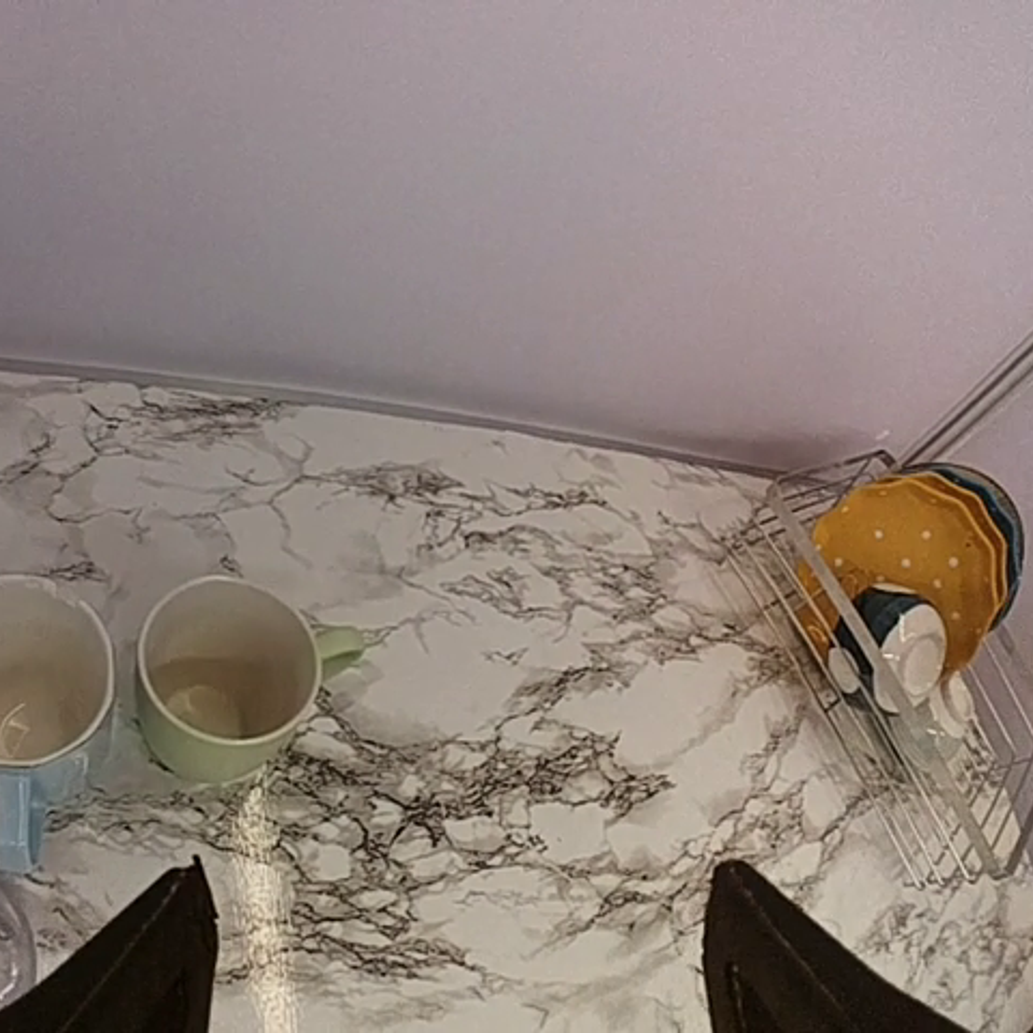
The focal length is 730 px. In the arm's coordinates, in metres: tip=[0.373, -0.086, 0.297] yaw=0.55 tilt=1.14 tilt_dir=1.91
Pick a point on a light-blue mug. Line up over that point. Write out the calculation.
Light-blue mug: at (18, 672)
Spot straight below the gripper: (217, 972)
Offset right in the image: about -0.122 m
Offset up in the image: about 0.121 m
Image right, in the arm's axes = (cos(yaw), sin(yaw)) = (cos(0.55), sin(0.55)) = (0.853, 0.523)
Image up, in the arm's axes = (-sin(yaw), cos(yaw)) = (-0.523, 0.853)
Move = offset right * image right + offset up * image up = -0.122 * (0.853, 0.523) + 0.121 * (-0.523, 0.853) = (-0.167, 0.039) m
New position = tip + move = (0.373, -0.086) + (-0.167, 0.039) = (0.206, -0.047) m
Distance to move = sqrt((-0.167)^2 + 0.039^2) = 0.171 m
Lined up before moving (within 0.02 m)? 0.171 >= 0.02, so no
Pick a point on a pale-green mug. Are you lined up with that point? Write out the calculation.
Pale-green mug: at (233, 666)
Spot straight below the gripper: (217, 972)
Offset right in the image: about -0.015 m (as if seen from straight overhead; perspective puts the point's pixel right of the landing spot)
Offset up in the image: about 0.155 m
Image right, in the arm's axes = (cos(yaw), sin(yaw)) = (cos(0.55), sin(0.55)) = (0.853, 0.523)
Image up, in the arm's axes = (-sin(yaw), cos(yaw)) = (-0.523, 0.853)
Move = offset right * image right + offset up * image up = -0.015 * (0.853, 0.523) + 0.155 * (-0.523, 0.853) = (-0.094, 0.124) m
New position = tip + move = (0.373, -0.086) + (-0.094, 0.124) = (0.279, 0.038) m
Distance to move = sqrt((-0.094)^2 + 0.124^2) = 0.156 m
Lined up (within 0.02 m)? 0.156 >= 0.02, so no
